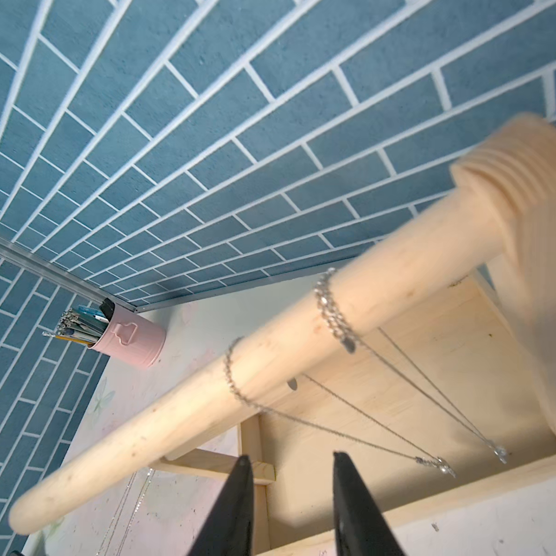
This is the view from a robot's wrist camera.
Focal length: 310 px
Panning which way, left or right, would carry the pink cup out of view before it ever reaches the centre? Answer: right
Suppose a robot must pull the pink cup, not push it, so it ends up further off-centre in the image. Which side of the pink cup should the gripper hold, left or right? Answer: left
